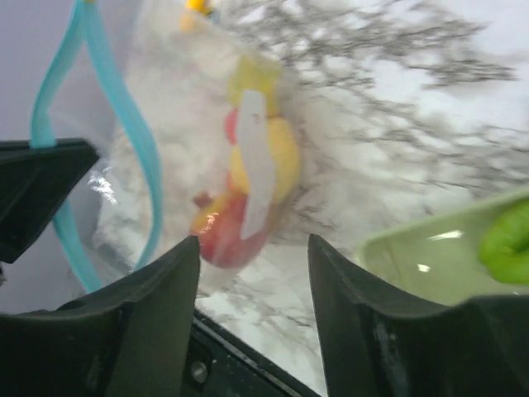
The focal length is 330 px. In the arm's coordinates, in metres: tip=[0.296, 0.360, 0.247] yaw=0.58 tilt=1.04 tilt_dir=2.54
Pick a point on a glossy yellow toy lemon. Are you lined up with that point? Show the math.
Glossy yellow toy lemon: at (282, 144)
Going straight down, the gripper lands at: (379, 228)
Error right in the image ≈ -0.064 m
Error up in the image ≈ 0.080 m
Image right, in the arm's axes = (cos(yaw), sin(yaw)) = (cos(0.58), sin(0.58)) = (0.836, 0.548)
Image up, in the arm's axes = (-sin(yaw), cos(yaw)) = (-0.548, 0.836)
Move = error right × image right + error up × image up = -0.064 × (0.836, 0.548) + 0.080 × (-0.548, 0.836) = (-0.097, 0.032) m
New position = tip + move = (0.296, 0.360) + (-0.097, 0.032) = (0.199, 0.392) m
Distance to move = √((-0.097)² + 0.032²) = 0.102 m
Lined up (within 0.02 m)? 0.102 ≥ 0.02, so no
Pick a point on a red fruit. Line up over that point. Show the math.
Red fruit: at (217, 225)
Going straight down, the gripper lands at: (379, 228)
Error right in the image ≈ -0.110 m
Error up in the image ≈ 0.006 m
Image right, in the arm's axes = (cos(yaw), sin(yaw)) = (cos(0.58), sin(0.58)) = (0.836, 0.548)
Image up, in the arm's axes = (-sin(yaw), cos(yaw)) = (-0.548, 0.836)
Move = error right × image right + error up × image up = -0.110 × (0.836, 0.548) + 0.006 × (-0.548, 0.836) = (-0.095, -0.055) m
New position = tip + move = (0.296, 0.360) + (-0.095, -0.055) = (0.201, 0.305) m
Distance to move = √((-0.095)² + (-0.055)²) = 0.110 m
Already lined up (within 0.02 m)? 0.110 ≥ 0.02, so no
